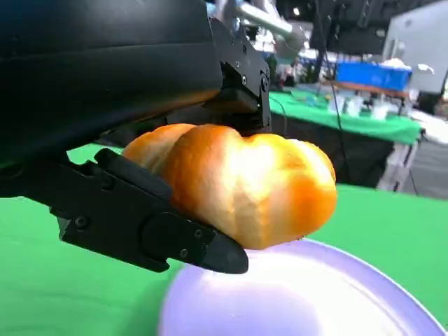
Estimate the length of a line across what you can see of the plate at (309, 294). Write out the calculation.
True size ≈ 19.0 cm
Opposite edges: (170, 287), (402, 287)
Apparent size = 402 − 170 = 232 px
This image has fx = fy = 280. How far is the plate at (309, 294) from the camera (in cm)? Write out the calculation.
Depth = focal length × true size ÷ apparent size = 280 × 19.0 ÷ 232 = 22.9 cm
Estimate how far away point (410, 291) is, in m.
0.256
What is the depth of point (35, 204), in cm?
31.9
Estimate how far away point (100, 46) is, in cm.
5.9
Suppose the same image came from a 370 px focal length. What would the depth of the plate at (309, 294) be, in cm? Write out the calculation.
Depth = focal length × true size ÷ apparent size = 370 × 19.0 ÷ 232 = 30.3 cm
